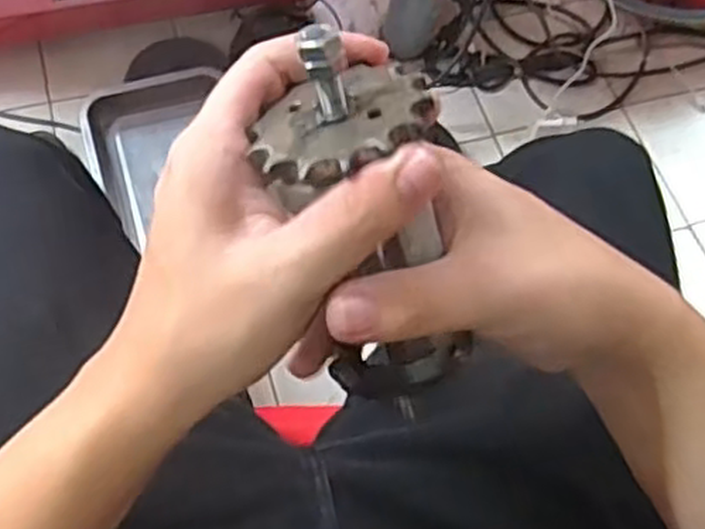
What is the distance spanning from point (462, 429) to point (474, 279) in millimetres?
213

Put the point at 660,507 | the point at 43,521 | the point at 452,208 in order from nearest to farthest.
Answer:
the point at 43,521 < the point at 452,208 < the point at 660,507

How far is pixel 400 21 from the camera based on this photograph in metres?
1.236

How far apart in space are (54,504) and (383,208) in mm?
136

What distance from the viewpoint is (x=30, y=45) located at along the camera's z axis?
46.01 inches

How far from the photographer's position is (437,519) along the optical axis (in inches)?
17.83

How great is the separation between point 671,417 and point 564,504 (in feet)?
0.514

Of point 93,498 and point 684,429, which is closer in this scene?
point 93,498

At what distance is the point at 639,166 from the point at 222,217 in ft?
1.458

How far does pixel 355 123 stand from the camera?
0.244 metres

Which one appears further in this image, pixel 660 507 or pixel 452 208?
pixel 660 507

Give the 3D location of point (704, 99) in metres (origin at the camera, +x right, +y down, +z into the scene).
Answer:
(0.530, -0.255, 1.329)

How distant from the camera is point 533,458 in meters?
0.453

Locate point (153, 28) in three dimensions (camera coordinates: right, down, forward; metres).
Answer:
(-0.304, -0.358, 1.223)

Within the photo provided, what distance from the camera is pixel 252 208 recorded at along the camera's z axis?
0.256m

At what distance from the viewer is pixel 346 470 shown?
45.9 centimetres

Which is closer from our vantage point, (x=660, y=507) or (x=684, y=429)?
(x=684, y=429)

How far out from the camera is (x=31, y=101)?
116.2cm

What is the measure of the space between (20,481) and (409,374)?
0.131 meters

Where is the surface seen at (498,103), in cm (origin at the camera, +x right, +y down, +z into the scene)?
(21.0, -23.8, 124.9)

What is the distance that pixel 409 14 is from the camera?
1.222m

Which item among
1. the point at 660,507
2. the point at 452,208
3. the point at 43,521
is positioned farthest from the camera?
the point at 660,507

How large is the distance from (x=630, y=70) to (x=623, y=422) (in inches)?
43.32
